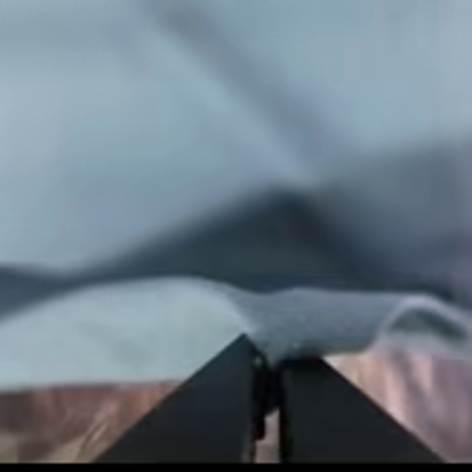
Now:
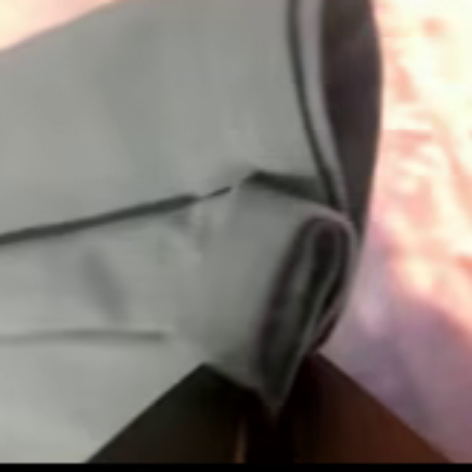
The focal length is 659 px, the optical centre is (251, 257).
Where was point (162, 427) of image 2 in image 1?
on the gripper
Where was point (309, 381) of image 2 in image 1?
on the gripper
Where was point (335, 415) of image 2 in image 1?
on the gripper
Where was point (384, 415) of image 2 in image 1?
on the gripper
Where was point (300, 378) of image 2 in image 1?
on the gripper
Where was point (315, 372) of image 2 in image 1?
on the gripper
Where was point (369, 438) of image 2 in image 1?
on the gripper
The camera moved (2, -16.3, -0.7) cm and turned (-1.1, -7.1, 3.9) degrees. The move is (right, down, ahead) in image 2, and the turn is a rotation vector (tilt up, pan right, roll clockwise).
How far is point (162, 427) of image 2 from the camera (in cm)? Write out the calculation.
In image 1: it moves with the camera, so can't triangulate
Depth: about 11.0 cm
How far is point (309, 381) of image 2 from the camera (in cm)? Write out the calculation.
In image 1: it moves with the camera, so can't triangulate
Depth: about 13.0 cm
